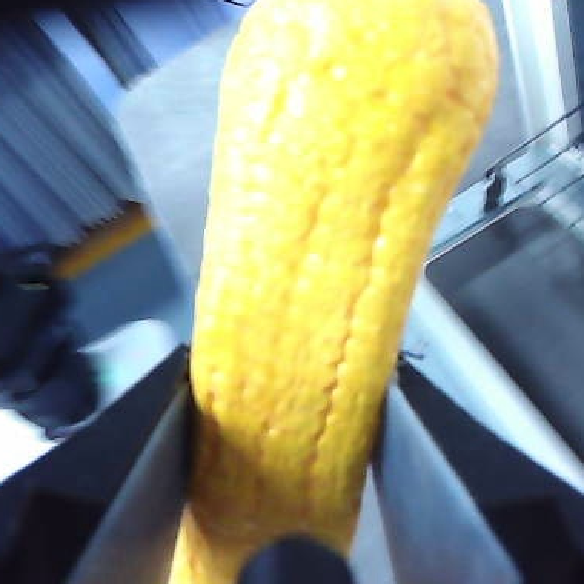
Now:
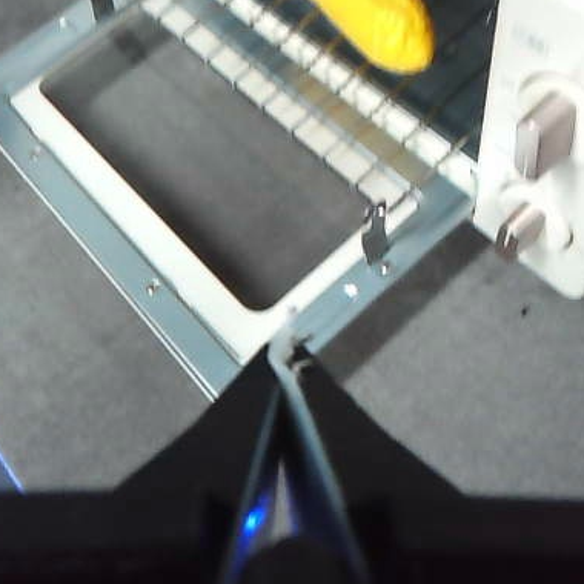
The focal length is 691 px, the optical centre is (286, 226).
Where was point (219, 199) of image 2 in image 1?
out of view
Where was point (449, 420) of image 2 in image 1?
out of view
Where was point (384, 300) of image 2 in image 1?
out of view
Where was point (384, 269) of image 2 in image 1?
out of view
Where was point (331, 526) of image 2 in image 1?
on the gripper
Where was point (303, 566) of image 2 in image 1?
on the gripper
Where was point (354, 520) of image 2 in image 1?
on the gripper
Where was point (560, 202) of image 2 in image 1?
out of view
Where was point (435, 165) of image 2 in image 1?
out of view
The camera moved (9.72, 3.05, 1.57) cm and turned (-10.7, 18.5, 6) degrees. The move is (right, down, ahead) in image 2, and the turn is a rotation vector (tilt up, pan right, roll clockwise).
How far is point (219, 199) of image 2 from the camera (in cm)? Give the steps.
Same point in image 1: out of view, so can't triangulate
Depth by eye ≈ 43.0 cm
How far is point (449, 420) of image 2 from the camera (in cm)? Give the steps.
Same point in image 1: out of view, so can't triangulate
Depth by eye ≈ 34.9 cm
